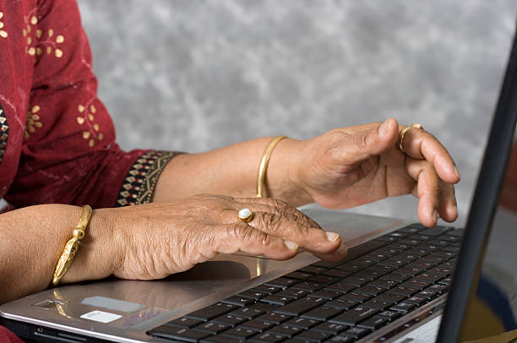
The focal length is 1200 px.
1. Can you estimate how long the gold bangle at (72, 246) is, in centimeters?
5.7
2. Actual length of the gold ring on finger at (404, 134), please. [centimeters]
2.4
